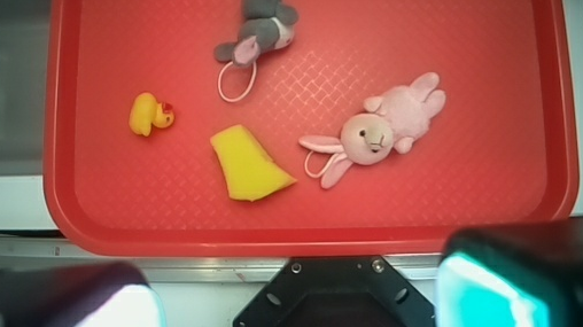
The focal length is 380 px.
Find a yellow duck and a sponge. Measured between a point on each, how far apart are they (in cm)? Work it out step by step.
Yellow duck: pixel (150, 114), depth ≈ 26.8 cm
Sponge: pixel (248, 163), depth ≈ 26.1 cm
Difference in the image plane ≈ 7.9 cm
Depth difference = 26.8 − 26.1 = 0.7 cm
Distance = √(difference in the image plane² + depth difference²) = √(7.9² + 0.7²) = 7.9 cm
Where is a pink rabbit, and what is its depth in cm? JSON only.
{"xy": [381, 127], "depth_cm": 25.6}
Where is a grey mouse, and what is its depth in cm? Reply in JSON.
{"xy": [261, 21], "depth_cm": 26.0}
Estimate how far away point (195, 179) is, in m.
0.285
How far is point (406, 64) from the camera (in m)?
0.296
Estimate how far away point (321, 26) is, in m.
0.297
